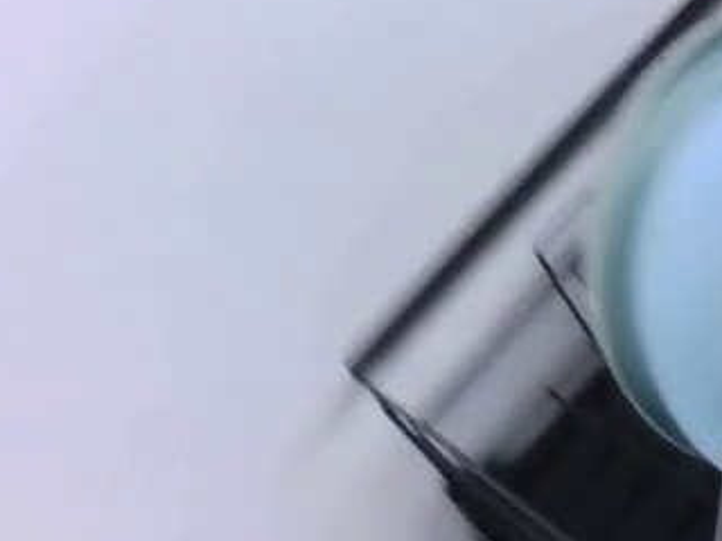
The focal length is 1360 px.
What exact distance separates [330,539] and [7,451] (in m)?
0.180

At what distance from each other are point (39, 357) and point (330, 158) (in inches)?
5.88

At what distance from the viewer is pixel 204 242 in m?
0.578

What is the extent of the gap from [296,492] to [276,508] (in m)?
0.012

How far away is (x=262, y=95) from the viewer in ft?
1.860

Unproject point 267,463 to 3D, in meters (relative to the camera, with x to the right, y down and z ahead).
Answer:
(-0.044, 0.090, 0.640)

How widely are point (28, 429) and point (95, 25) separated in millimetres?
170

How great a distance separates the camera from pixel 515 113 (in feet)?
2.076

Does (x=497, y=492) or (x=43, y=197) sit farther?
(x=497, y=492)

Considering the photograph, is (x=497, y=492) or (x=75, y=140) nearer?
(x=75, y=140)

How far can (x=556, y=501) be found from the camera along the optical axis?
27.69 inches

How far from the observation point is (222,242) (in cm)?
58.2

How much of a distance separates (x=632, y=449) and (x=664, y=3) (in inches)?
8.77

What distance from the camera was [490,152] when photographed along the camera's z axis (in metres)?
0.634

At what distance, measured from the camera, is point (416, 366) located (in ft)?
2.162

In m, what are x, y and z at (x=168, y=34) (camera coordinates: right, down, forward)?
(-0.077, -0.094, 0.538)

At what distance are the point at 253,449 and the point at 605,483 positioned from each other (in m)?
0.184

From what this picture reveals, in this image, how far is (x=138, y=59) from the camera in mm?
536

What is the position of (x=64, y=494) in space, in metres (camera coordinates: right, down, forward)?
(-0.126, 0.096, 0.586)

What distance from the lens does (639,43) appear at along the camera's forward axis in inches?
25.64
